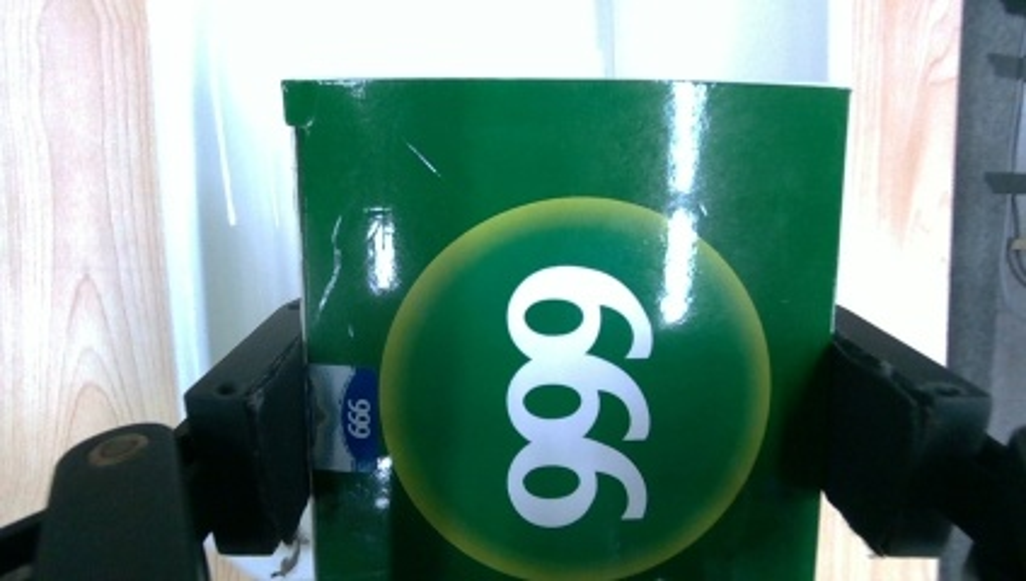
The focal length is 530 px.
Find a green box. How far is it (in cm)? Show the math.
Position in the image: (572, 231)
Opposite edges: (307, 328), (829, 331)
Size in pixels = √((829 − 307)² + (331 − 328)²) = 522 px
Actual size ≈ 7.6 cm
Depth = focal length × actual size ÷ size in pixels = 530 × 7.6 ÷ 522 = 7.7 cm
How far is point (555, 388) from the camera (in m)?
0.076
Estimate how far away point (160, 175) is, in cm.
22.5
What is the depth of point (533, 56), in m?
0.259
